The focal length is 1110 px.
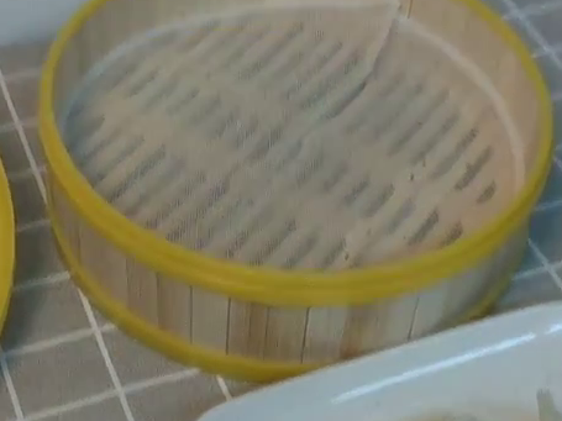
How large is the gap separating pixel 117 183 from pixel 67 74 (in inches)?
2.67

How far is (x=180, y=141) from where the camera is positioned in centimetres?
59.7

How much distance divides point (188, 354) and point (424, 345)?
11.1cm

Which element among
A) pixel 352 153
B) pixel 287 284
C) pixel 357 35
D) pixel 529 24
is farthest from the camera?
pixel 529 24

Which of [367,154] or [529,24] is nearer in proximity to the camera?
[367,154]

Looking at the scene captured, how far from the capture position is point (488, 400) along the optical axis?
51.9 centimetres

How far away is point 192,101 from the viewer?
61.8cm

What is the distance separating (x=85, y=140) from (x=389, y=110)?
0.17 meters

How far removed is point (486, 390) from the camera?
1.711ft

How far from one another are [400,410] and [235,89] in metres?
0.21

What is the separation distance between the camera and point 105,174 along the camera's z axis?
578 mm

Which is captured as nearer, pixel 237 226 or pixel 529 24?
pixel 237 226

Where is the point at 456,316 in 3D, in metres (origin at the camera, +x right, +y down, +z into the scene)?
(0.084, 0.051, 0.536)

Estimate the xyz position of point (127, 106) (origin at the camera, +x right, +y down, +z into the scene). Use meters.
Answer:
(-0.084, -0.056, 0.613)

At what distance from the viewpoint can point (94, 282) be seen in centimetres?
53.7

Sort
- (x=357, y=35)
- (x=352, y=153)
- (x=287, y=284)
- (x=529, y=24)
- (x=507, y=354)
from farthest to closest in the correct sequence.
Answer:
(x=529, y=24) → (x=357, y=35) → (x=352, y=153) → (x=507, y=354) → (x=287, y=284)

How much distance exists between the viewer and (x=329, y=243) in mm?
556

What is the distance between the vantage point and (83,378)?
1.705 ft

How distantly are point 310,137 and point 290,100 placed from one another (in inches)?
1.20

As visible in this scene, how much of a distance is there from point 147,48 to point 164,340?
0.20m

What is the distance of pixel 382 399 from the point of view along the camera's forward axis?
0.51 metres

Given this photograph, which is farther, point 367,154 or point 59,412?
point 367,154

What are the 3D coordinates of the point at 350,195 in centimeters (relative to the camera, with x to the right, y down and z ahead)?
(3.6, -0.7, 57.9)
